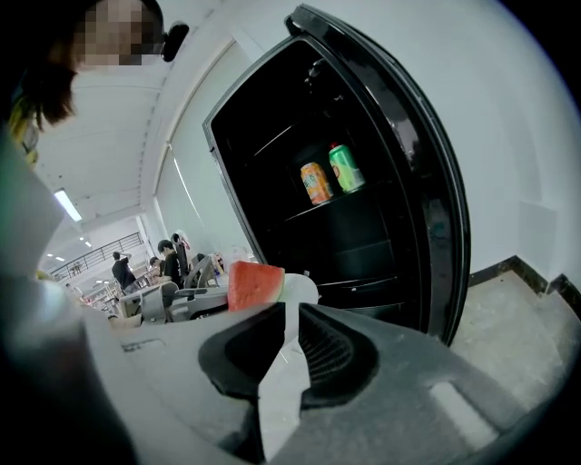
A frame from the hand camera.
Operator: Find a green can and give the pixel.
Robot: (345,167)
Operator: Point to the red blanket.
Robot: can't see any red blanket
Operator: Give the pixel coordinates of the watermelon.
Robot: (254,283)
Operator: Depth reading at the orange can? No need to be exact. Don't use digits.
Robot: thirty-four centimetres
